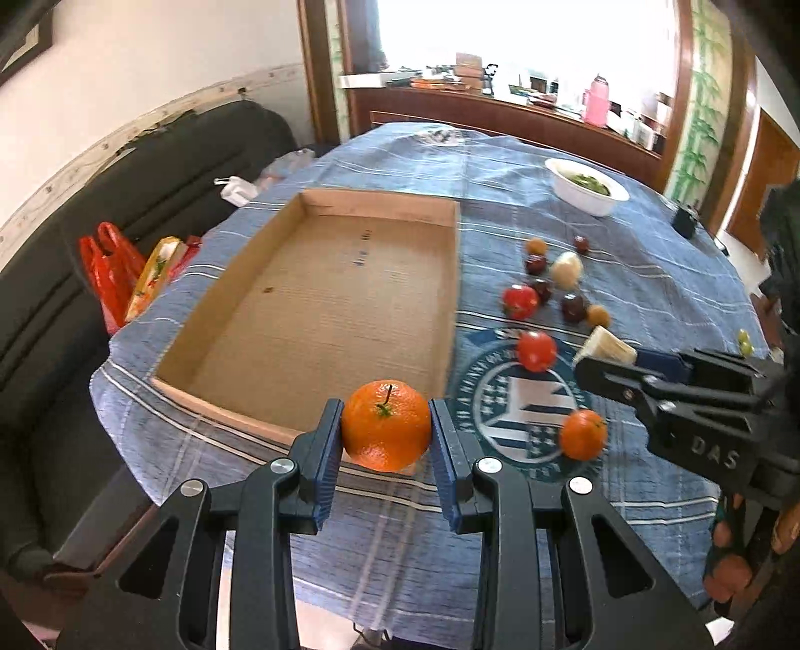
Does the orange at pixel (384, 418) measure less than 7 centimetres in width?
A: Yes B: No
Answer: A
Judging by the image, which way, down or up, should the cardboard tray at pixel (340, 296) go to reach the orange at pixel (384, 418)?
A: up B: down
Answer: B
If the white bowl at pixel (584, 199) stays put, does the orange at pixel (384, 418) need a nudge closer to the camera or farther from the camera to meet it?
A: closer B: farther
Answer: B
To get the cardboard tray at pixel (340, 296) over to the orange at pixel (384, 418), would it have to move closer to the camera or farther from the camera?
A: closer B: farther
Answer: A
